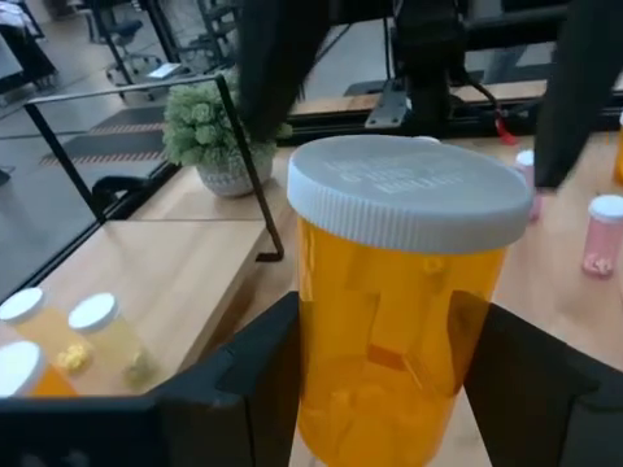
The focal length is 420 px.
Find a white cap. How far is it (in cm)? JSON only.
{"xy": [404, 195], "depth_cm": 6.4}
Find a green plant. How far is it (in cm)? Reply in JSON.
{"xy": [199, 135], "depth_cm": 44.9}
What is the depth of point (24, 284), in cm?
43.4
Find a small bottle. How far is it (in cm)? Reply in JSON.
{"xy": [611, 206], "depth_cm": 29.4}
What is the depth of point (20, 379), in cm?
19.9
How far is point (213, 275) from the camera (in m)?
0.340
